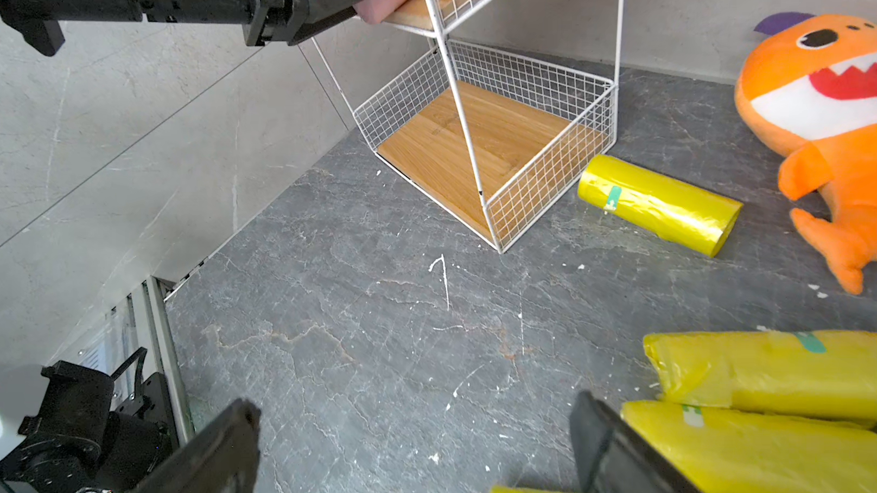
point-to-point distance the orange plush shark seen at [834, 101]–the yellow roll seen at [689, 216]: 0.133 m
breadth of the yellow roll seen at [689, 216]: 0.049 m
